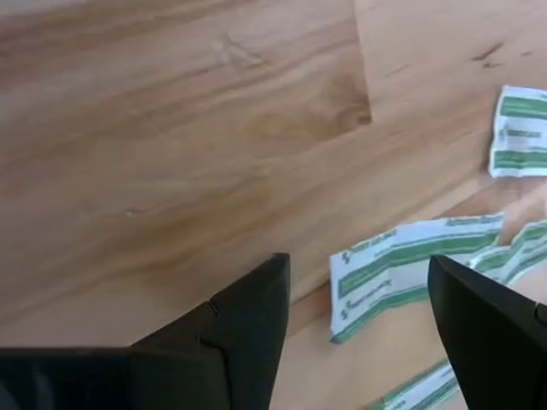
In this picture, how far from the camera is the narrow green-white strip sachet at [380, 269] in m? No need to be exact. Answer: about 0.12 metres
